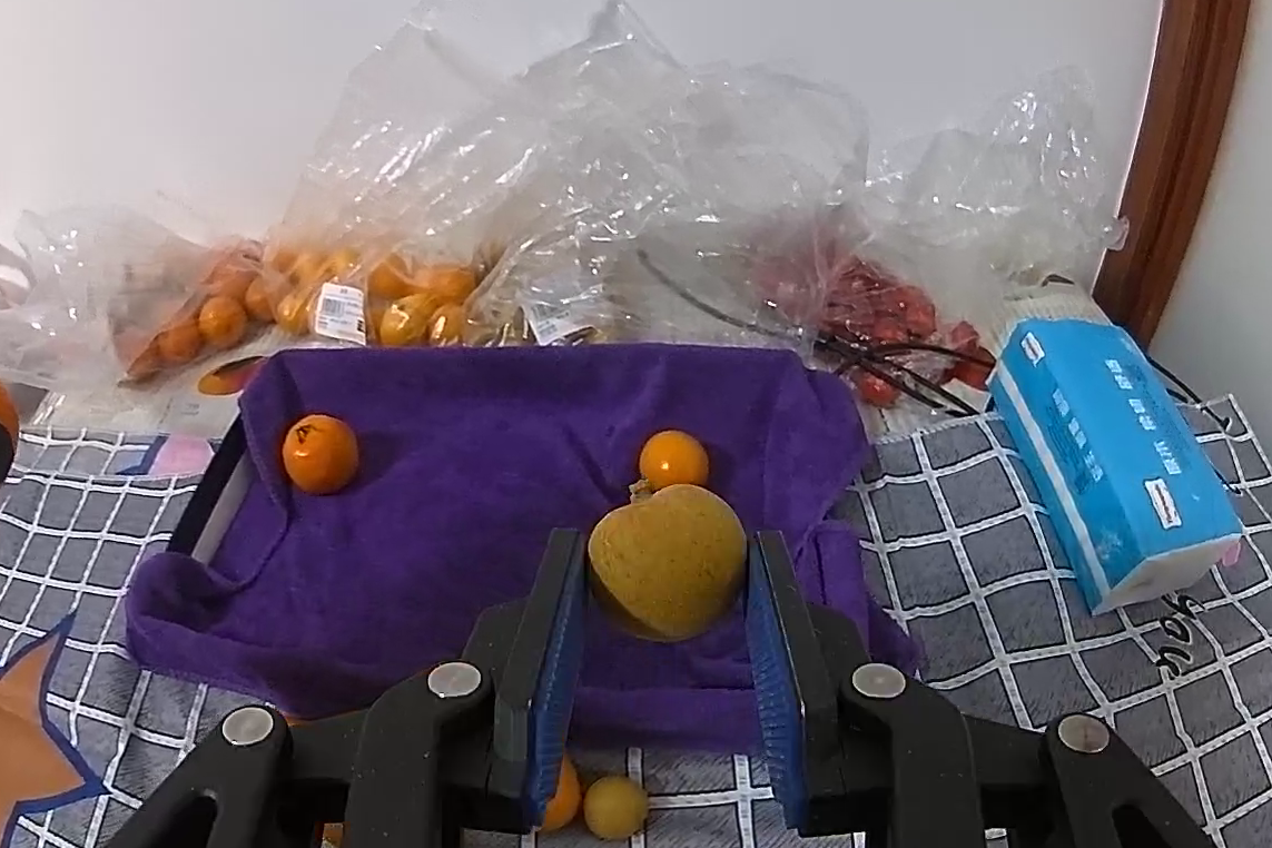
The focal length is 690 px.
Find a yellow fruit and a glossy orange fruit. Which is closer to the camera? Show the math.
Yellow fruit: at (668, 555), depth ≈ 10.9 cm
Glossy orange fruit: at (316, 445), depth ≈ 32.6 cm
Depths: 10.9 < 32.6
Closer to the camera: yellow fruit
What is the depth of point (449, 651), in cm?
27.7
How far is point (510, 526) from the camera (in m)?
0.33
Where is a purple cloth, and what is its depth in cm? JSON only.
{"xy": [322, 601], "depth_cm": 29.1}
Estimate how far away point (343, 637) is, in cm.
27.8
